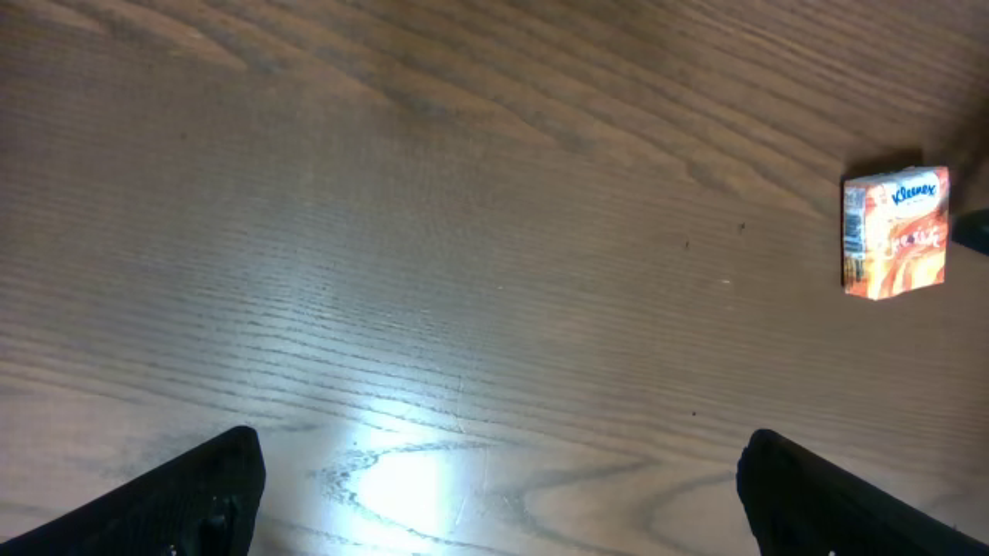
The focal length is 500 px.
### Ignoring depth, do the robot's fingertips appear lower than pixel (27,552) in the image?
no

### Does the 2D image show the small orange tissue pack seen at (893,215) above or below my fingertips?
above

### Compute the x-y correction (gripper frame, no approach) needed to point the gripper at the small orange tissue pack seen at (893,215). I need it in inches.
right by 9.5 inches and down by 1.0 inches

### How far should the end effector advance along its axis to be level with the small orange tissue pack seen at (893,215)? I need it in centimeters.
21.8 centimeters

